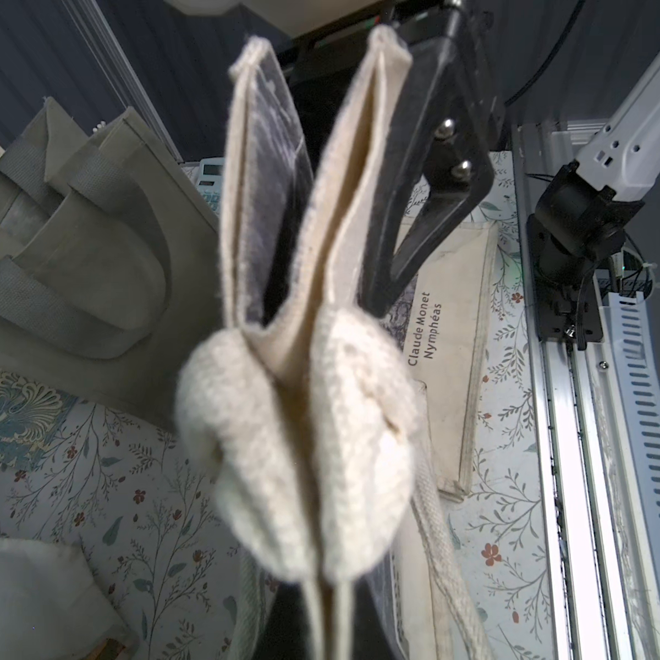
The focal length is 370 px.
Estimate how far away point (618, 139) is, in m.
0.346
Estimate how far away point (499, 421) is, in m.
0.434
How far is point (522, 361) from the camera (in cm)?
46.2
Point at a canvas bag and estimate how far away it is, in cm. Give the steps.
Pixel: (74, 285)
Endpoints: (36, 379), (151, 132)
Size in the image = √((151 - 36)² + (379 - 132)²) = 272 px
Physical size ≈ 25.2 cm
Depth = focal length · physical size / size in the image = 370 · 25.2 / 272 = 34.3 cm
